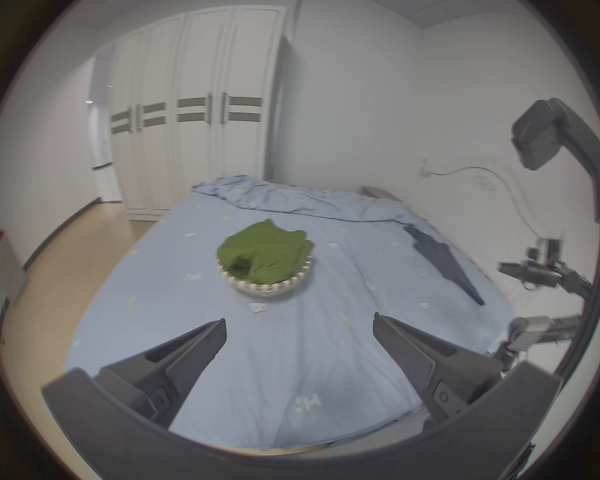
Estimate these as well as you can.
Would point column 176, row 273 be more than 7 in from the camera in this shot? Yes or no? Yes.
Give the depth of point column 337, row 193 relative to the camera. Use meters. Looks like 1.170 m.
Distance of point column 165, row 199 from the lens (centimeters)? Point column 165, row 199 sits about 127.2 cm away.
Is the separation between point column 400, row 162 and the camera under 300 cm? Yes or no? Yes.
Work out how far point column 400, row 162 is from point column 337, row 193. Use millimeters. I'd say 1271 mm.
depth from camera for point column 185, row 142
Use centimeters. About 102.7 cm from the camera.
